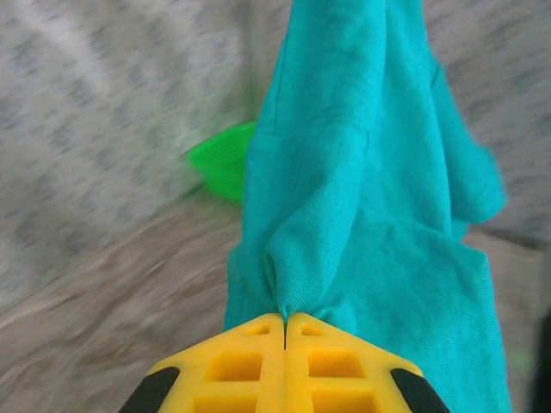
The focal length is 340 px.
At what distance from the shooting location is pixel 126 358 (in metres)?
0.491

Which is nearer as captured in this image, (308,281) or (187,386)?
(187,386)

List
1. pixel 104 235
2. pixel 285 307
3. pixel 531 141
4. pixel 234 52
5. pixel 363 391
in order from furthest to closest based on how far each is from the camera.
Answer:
pixel 234 52 → pixel 104 235 → pixel 531 141 → pixel 285 307 → pixel 363 391

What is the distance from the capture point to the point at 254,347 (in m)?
0.071

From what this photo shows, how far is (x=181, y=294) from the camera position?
58.3cm

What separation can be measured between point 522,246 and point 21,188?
3.009 feet

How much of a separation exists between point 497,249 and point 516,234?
0.276 feet

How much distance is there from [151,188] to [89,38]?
0.314 meters

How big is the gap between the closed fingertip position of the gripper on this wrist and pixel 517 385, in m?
0.521

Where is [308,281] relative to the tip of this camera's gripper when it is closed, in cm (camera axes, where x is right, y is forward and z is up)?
(0.7, 0.5, 1.3)

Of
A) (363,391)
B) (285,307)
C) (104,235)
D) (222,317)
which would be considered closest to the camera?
(363,391)

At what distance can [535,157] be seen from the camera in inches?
24.12

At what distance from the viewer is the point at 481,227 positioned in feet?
2.386

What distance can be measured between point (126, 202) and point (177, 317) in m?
0.296

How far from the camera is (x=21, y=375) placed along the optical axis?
47.3 cm

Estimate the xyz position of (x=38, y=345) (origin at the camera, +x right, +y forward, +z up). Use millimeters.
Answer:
(-369, 510, -212)

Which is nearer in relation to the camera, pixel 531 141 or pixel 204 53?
pixel 531 141

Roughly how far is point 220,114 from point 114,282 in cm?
47.4

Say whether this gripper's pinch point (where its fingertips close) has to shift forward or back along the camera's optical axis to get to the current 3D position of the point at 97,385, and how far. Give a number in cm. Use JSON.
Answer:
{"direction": "forward", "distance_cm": 36.8}

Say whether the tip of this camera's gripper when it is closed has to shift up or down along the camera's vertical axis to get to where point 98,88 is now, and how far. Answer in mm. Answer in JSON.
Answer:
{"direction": "up", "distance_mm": 244}

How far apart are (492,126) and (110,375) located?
763 mm

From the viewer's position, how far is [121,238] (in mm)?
703

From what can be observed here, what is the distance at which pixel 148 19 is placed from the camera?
0.622 metres

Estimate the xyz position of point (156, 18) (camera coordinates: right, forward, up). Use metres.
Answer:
(-0.234, 0.634, 0.358)

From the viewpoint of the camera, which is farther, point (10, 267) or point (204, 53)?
point (204, 53)

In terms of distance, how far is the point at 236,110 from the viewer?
903 millimetres

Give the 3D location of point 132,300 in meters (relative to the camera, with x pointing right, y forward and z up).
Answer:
(-0.252, 0.575, -0.160)
